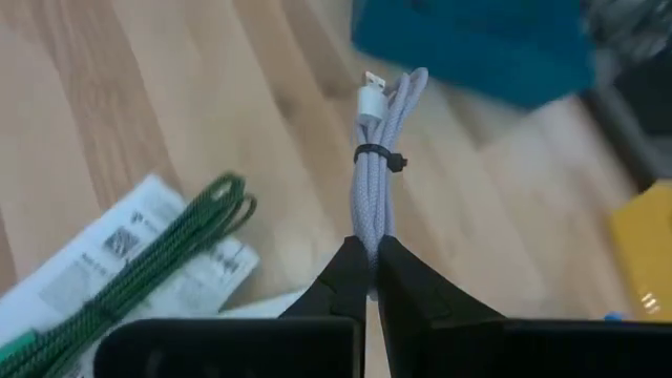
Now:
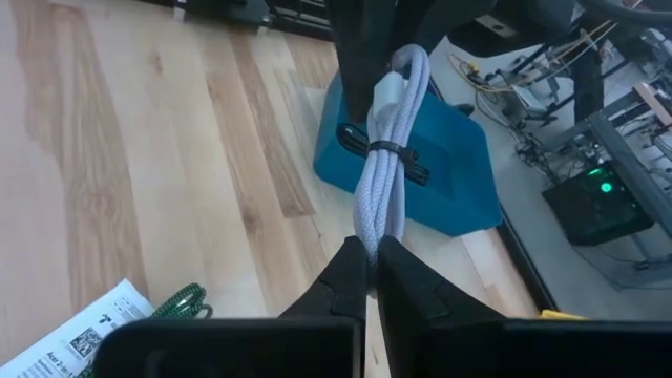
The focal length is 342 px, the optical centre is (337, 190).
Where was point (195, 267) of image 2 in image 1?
[231, 158]
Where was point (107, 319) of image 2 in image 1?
[139, 217]
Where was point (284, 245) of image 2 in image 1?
[329, 130]
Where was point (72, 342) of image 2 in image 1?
[106, 242]
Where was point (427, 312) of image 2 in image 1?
on the gripper
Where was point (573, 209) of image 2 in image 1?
[650, 94]
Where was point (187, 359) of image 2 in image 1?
on the gripper
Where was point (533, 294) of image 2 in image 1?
[628, 171]
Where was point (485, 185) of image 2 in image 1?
[569, 40]
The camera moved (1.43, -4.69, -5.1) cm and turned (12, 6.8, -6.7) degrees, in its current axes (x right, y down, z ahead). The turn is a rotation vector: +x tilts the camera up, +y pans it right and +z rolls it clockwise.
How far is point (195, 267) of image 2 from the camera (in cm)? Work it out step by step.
Same point in image 1: (231, 158)
Lens distortion: small
With the camera's turn undone = (231, 158) rotated by (-12, -6.8, 6.7) degrees = (185, 215)
Disparity in y = 215 - 267 = -52 px
Pixels from centre = 215 - 190 = 25 px
Depth = (focal length * move down - pixels from centre * move ahead) / disparity = (342 * (-4.69) - 25 * (-5.1)) / (-52) = (-1603.98 - (-127.5)) / (-52) = -1476.48 / (-52) = 28.4 cm
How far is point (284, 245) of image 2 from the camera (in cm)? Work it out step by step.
Same point in image 1: (329, 130)
Lens distortion: small
With the camera's turn undone = (329, 130) rotated by (-12, -6.8, 6.7) degrees = (291, 199)
Disparity in y = 199 - 245 = -46 px
Pixels from centre = 199 - 190 = 9 px
Depth = (focal length * move down - pixels from centre * move ahead) / disparity = (342 * (-4.69) - 9 * (-5.1)) / (-46) = (-1603.98 - (-45.9)) / (-46) = -1558.08 / (-46) = 33.9 cm
